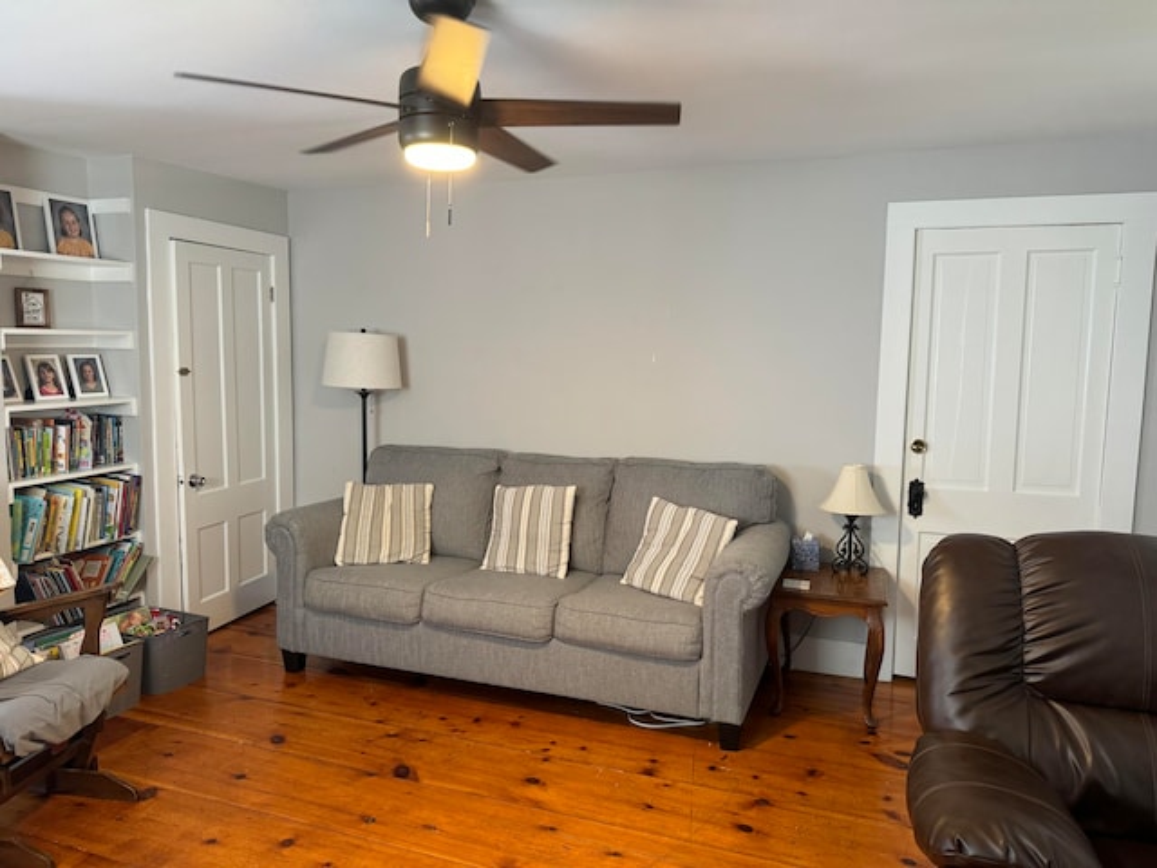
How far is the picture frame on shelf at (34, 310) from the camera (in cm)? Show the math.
Edges: (32, 288), (32, 328)
Physical span ≈ 16.9 cm
Apparent span = 328 - 288 = 40 px
Focal length ≈ 840 px
Distance from the camera = focal length · physical span / apparent span = 840 · 16.9 / 40 = 354.9 cm
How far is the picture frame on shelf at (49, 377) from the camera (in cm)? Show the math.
Edges: (46, 354), (46, 401)
Physical span ≈ 19.6 cm
Apparent span = 401 - 354 = 47 px
Distance from the camera = focal length · physical span / apparent span = 840 · 19.6 / 47 = 350.3 cm
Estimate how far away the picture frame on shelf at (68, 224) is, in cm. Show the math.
Edges: (71, 200), (71, 256)
Physical span ≈ 24.4 cm
Apparent span = 256 - 200 = 56 px
Distance from the camera = focal length · physical span / apparent span = 840 · 24.4 / 56 = 366.0 cm
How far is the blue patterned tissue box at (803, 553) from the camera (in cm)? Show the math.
Edges: (805, 531), (805, 571)
Physical span ≈ 17.4 cm
Apparent span = 571 - 531 = 40 px
Distance from the camera = focal length · physical span / apparent span = 840 · 17.4 / 40 = 365.4 cm
